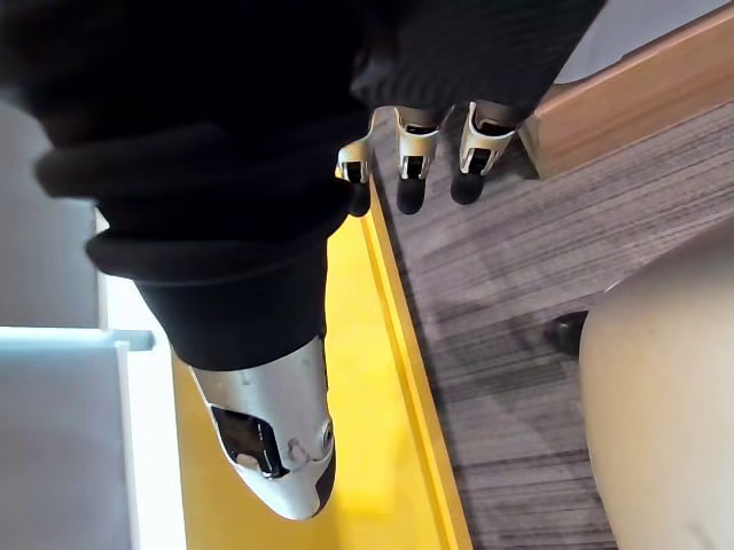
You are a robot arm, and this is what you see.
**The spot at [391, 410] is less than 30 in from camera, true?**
Yes.

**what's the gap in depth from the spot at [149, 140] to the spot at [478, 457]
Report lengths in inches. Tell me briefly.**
Roughly 21.0 in.

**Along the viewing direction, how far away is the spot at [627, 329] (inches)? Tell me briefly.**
Estimated at 5.5 in.

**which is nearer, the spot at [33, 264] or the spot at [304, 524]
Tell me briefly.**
The spot at [304, 524].

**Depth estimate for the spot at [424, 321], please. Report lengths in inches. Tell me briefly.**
25.6 in or so.

